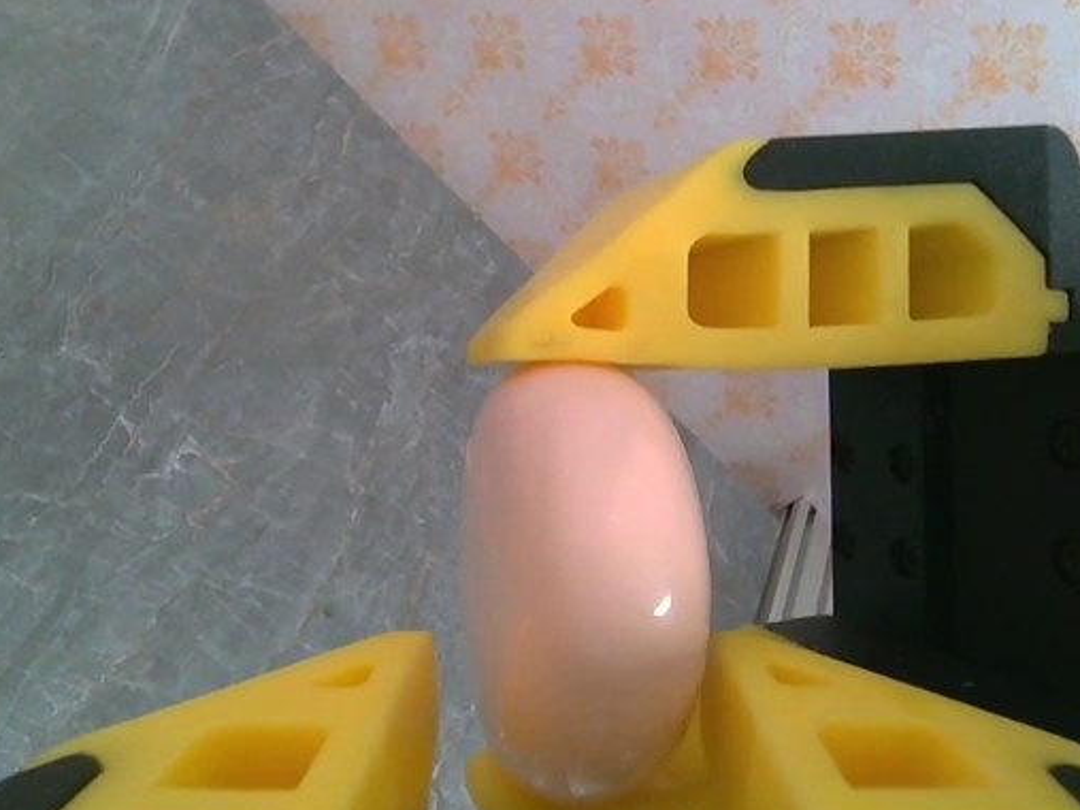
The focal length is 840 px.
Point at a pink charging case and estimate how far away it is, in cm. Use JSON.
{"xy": [580, 582], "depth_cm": 7.6}
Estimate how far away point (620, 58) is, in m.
0.648
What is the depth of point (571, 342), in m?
0.092
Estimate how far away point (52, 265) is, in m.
0.419
